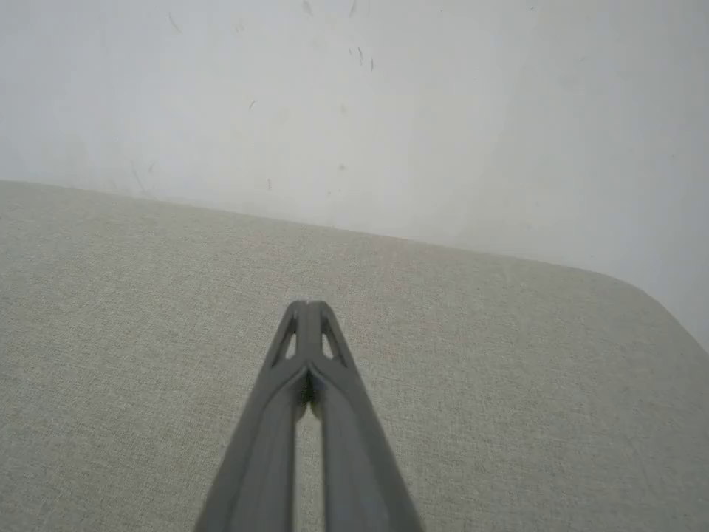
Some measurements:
Q1. Who's farther from the camera here, the spot at <691, 425> or the spot at <280, 30>?
A) the spot at <280, 30>
B) the spot at <691, 425>
A1. A) the spot at <280, 30>

Q2. What is the distance between the camera and the spot at <243, 313>?
A) 0.22 m
B) 0.31 m
A2. B) 0.31 m

Q3. What's the camera's distance to the spot at <675, 233>?
A) 0.60 m
B) 0.89 m
A3. A) 0.60 m

Q4. How far is the spot at <526, 451> away from the spot at <280, 30>?
A) 0.57 m
B) 1.45 m
C) 0.36 m
D) 0.91 m
A4. A) 0.57 m

Q5. Is the separation between the spot at <179, 295> and the camera under 0.1 m?
A) Yes
B) No
A5. B) No

Q6. The spot at <70, 246> or the spot at <526, 451>: which one is farther away from the camera?
A) the spot at <70, 246>
B) the spot at <526, 451>
A6. A) the spot at <70, 246>

Q7. dist the spot at <691, 425> to the spot at <243, 313>?
A) 0.37 m
B) 0.60 m
C) 0.99 m
A7. A) 0.37 m

